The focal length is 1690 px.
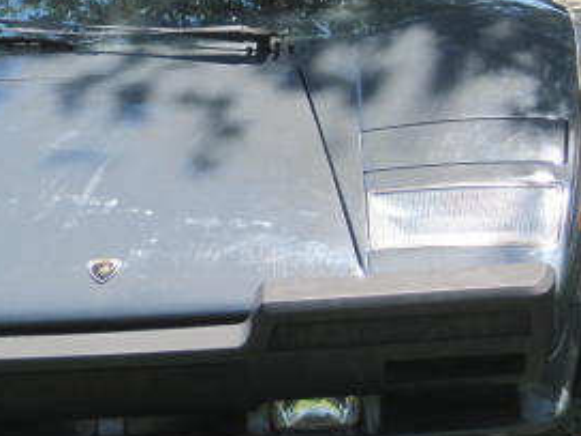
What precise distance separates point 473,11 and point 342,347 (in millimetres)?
1242

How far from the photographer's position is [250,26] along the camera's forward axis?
13.3ft

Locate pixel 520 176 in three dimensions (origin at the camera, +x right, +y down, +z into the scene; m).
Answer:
(0.45, -0.08, 3.33)

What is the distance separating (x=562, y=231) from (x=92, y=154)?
38.1 inches

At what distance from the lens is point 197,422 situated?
3163 mm

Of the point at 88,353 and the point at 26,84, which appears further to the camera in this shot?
the point at 26,84

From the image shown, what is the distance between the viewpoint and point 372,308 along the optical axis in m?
3.01

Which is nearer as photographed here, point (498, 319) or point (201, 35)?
point (498, 319)

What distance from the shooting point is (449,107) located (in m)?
3.53

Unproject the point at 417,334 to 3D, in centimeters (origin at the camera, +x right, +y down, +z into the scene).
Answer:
(22, 21, 304)

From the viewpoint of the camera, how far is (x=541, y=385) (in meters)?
3.21

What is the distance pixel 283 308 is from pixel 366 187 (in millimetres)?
440

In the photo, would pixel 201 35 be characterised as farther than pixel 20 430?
Yes

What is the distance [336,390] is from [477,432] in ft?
0.95

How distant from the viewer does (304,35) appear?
3.98 m

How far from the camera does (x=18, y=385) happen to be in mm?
3031

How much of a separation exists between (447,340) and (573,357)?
1.30 ft

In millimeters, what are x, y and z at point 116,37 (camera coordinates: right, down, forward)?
(-416, -432, 4011)

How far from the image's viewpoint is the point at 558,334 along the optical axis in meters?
3.19

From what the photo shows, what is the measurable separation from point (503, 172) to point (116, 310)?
818mm
